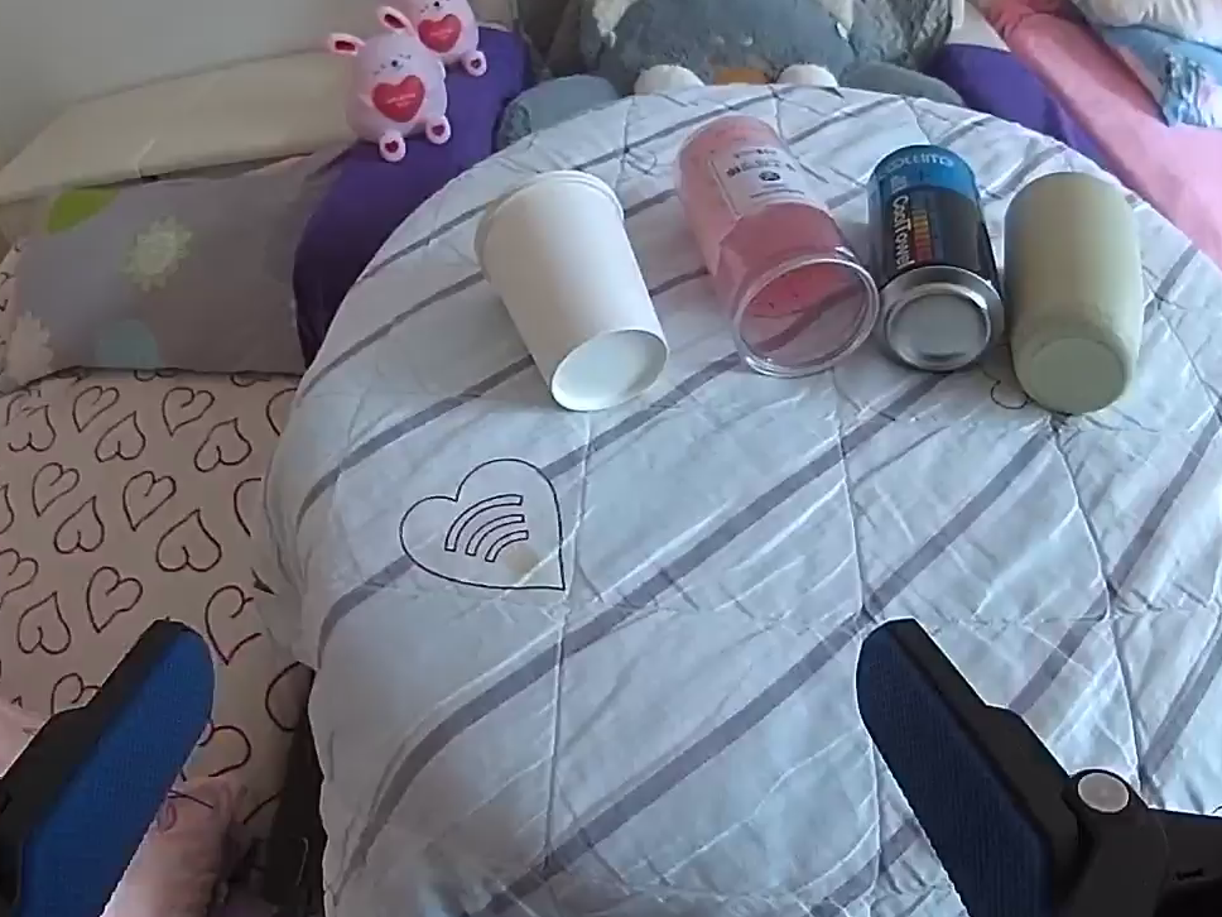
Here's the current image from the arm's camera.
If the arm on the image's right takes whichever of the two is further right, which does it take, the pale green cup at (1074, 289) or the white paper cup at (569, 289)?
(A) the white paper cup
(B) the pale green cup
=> (B)
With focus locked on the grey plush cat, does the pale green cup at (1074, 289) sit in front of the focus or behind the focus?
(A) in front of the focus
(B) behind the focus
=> (A)
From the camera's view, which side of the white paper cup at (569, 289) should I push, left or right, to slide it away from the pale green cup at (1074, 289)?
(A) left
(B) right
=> (B)
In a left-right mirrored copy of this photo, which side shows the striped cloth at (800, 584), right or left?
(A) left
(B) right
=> (A)
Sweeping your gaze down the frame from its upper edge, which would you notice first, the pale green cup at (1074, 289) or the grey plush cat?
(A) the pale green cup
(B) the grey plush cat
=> (B)
